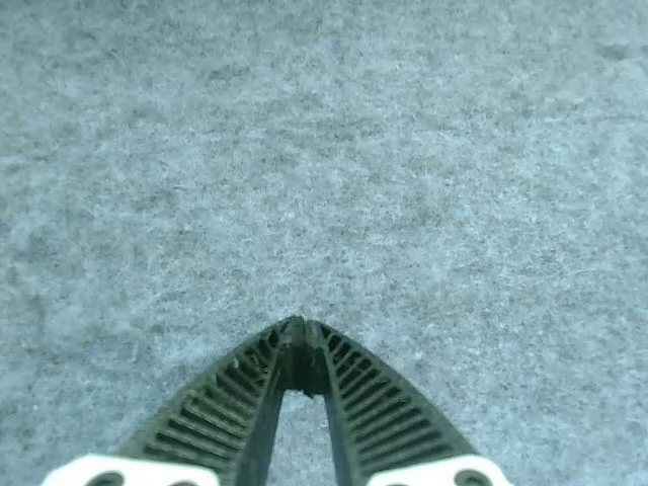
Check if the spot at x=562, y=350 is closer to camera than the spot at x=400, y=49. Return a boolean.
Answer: True
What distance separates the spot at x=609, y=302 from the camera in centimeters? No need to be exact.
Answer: 17 cm or so.
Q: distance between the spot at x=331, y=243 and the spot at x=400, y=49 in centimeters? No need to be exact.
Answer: The distance is about 10 cm.
